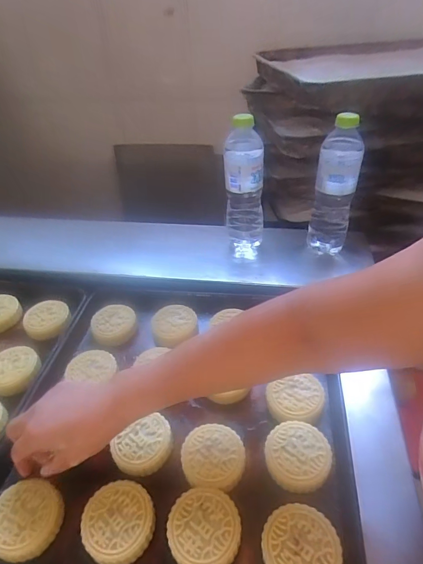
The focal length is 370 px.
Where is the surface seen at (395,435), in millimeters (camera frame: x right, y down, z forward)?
(229, 190, 456)

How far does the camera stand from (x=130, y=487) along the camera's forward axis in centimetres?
39.0

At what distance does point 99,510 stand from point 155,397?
13.1 cm

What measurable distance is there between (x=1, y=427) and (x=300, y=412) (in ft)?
1.22

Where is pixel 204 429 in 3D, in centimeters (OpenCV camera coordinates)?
(-0.9, 17.2, 43.0)

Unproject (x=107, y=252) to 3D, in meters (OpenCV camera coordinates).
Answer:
(-0.209, -0.060, 0.740)

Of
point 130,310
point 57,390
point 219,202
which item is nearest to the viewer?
point 57,390

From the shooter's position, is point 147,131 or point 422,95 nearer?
point 422,95

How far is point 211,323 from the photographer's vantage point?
1.859 feet

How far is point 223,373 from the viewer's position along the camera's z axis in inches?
13.88

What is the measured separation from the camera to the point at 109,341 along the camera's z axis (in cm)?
56.2

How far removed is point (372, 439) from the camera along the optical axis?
46.1 cm

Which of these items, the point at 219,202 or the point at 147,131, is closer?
the point at 147,131

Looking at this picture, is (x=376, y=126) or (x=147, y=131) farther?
(x=147, y=131)

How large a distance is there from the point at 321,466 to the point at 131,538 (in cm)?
20.4

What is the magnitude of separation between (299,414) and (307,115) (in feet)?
1.97

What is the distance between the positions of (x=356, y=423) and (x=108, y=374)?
33.6 cm

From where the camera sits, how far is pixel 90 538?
357 millimetres

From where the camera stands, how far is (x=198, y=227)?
2.399 feet

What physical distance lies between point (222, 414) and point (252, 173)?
36.3 cm

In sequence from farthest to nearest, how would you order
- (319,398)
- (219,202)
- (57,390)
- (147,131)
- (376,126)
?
(219,202), (147,131), (376,126), (319,398), (57,390)

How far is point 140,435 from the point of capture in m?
0.43

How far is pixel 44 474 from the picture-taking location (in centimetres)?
40.8
